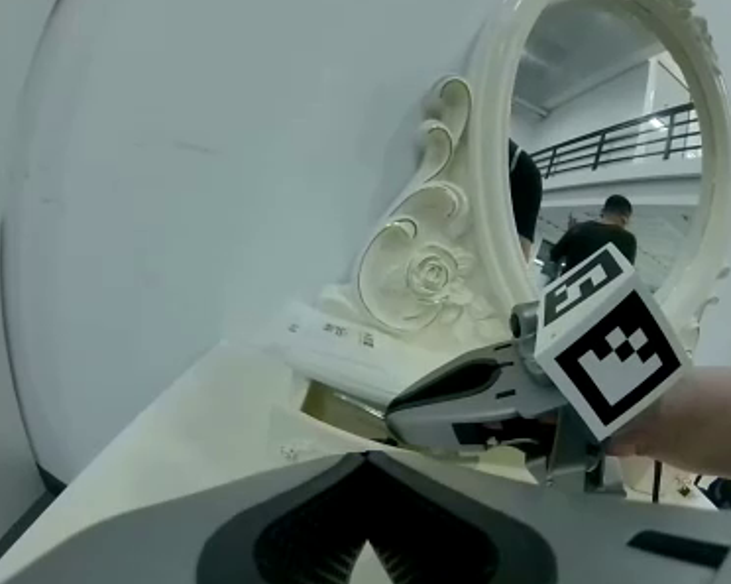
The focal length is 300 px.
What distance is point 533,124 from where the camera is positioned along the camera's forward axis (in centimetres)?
515.2

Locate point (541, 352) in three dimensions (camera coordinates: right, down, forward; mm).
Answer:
(83, 28, 126)

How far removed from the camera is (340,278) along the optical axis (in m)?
0.372

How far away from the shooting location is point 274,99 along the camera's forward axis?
1.097ft

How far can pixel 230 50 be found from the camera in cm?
31.9

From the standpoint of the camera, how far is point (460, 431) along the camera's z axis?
172mm

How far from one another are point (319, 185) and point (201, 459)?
32.0cm

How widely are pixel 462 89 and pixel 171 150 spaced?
0.379m

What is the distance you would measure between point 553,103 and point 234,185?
6263 mm

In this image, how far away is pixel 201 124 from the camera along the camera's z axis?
340mm

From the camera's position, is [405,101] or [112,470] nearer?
[112,470]

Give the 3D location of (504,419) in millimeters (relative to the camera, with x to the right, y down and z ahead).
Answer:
(83, 75, 159)

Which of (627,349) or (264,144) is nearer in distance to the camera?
(627,349)

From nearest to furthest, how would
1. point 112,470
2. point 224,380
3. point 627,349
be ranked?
point 627,349, point 112,470, point 224,380

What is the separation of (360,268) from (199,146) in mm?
272

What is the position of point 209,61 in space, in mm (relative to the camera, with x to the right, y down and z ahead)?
(-207, -316, 321)

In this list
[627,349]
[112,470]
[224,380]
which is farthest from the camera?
[224,380]

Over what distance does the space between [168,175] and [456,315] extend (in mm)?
435

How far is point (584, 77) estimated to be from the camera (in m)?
3.523

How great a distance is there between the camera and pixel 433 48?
31.2 cm

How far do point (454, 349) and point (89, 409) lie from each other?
0.703m

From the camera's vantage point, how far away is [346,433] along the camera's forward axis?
0.204m

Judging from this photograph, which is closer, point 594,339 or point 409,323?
point 594,339
